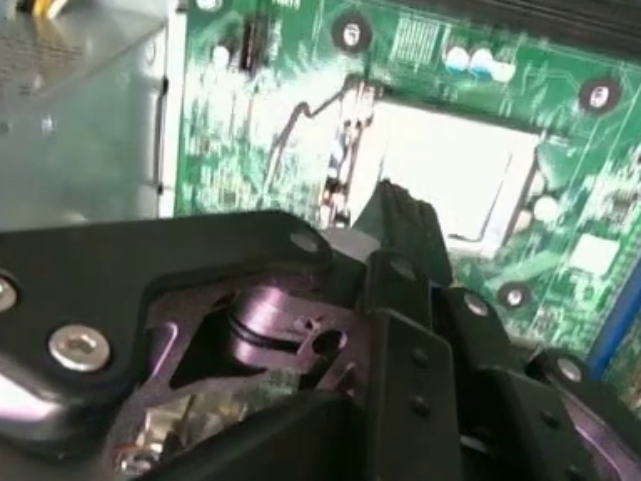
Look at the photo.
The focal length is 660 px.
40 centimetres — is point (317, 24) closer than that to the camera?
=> Yes.
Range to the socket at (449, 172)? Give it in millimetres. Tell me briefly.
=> Along the camera's viewing axis, the socket at (449, 172) is 208 millimetres out.
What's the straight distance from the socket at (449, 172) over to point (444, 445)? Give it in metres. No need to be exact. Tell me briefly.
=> The straight-line distance between the socket at (449, 172) and point (444, 445) is 0.14 metres.
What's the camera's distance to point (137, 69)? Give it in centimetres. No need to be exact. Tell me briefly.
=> Point (137, 69) has a depth from the camera of 20 centimetres.
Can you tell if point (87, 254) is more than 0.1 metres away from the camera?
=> No.
